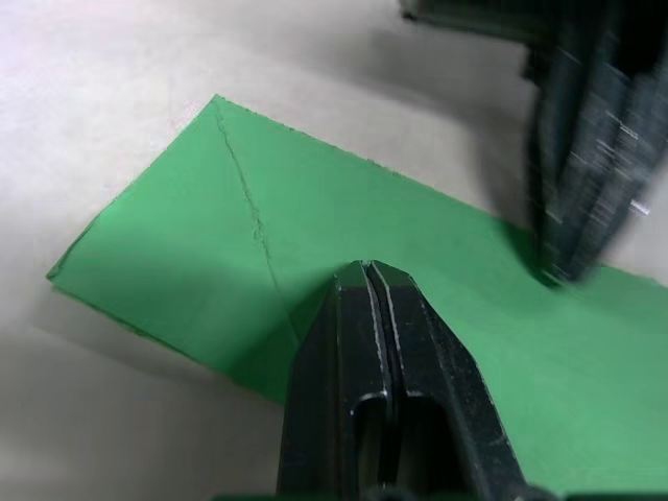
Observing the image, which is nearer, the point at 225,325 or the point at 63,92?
the point at 225,325

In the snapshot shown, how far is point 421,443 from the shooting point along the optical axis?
0.061m

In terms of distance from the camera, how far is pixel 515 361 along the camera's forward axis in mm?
95

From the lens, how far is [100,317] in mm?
90

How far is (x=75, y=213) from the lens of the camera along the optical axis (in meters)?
0.107

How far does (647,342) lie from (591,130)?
0.055 metres

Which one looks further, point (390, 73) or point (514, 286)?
point (390, 73)

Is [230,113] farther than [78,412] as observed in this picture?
Yes

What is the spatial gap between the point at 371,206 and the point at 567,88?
0.055 metres

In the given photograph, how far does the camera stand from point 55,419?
83 millimetres

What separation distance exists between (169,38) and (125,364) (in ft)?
0.371

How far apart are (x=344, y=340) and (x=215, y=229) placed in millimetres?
52

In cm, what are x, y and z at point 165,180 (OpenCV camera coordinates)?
(-4.4, -1.8, 10.8)

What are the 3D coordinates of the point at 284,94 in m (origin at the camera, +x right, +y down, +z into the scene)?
(-0.017, -0.051, 0.136)

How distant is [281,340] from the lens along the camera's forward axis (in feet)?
0.298

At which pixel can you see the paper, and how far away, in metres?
[210,240], 0.101 metres

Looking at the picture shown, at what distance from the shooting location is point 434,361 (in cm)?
6.4

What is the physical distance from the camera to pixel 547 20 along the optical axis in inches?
4.28
